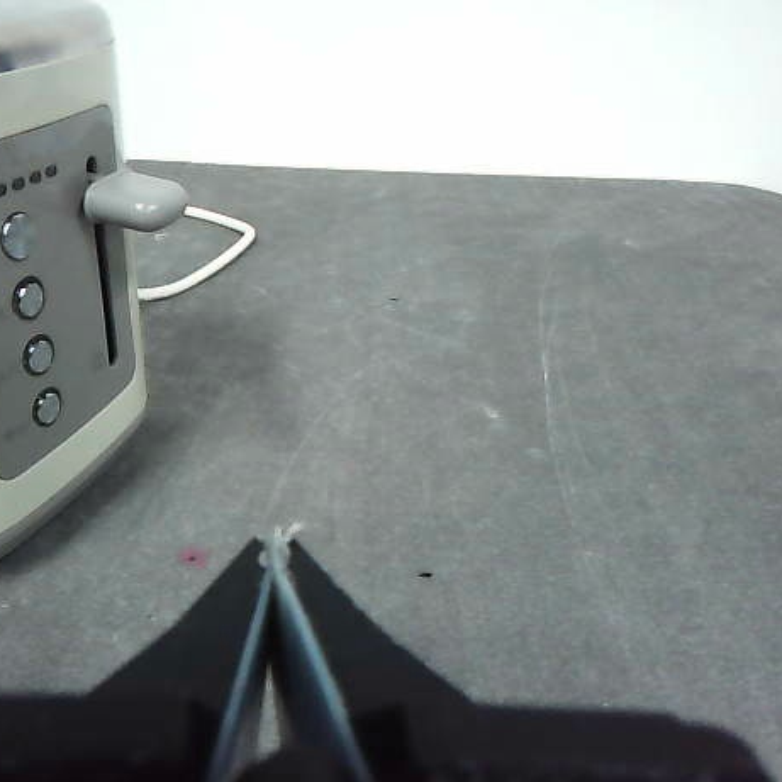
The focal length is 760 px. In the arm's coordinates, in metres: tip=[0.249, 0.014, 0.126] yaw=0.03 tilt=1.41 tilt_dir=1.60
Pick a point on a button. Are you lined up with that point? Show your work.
Button: at (19, 233)
Spot straight below the gripper: below the image
Gap right in the image ≈ -0.083 m
Gap up in the image ≈ 0.130 m
Image right, in the arm's axes = (cos(yaw), sin(yaw)) = (cos(0.03), sin(0.03)) = (1.000, 0.030)
Image up, in the arm's axes = (-sin(yaw), cos(yaw)) = (-0.030, 1.000)
Move = gap right * image right + gap up * image up = -0.083 * (1.000, 0.030) + 0.130 * (-0.030, 1.000) = (-0.087, 0.128) m
Target = tip + move = (0.249, 0.014) + (-0.087, 0.128) = (0.162, 0.142) m
Length of the move = sqrt((-0.087)^2 + 0.128^2) = 0.155 m
Lined up (within 0.02 m)? 0.155 >= 0.02, so no
